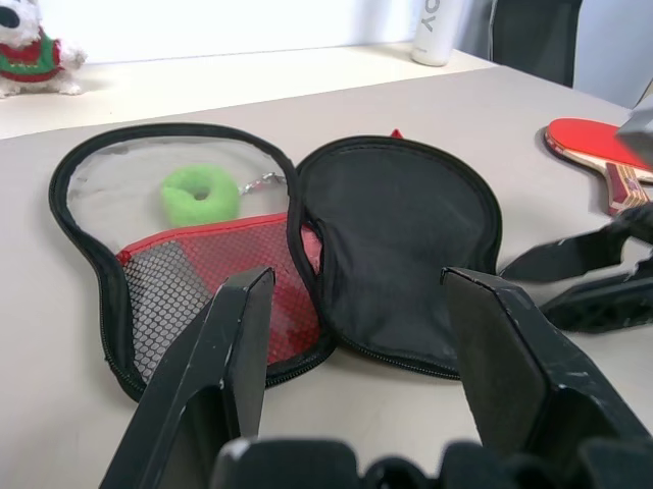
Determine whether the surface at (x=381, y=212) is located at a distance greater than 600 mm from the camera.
no
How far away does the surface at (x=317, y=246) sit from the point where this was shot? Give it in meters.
0.248
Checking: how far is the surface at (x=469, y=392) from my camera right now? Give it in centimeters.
8.8
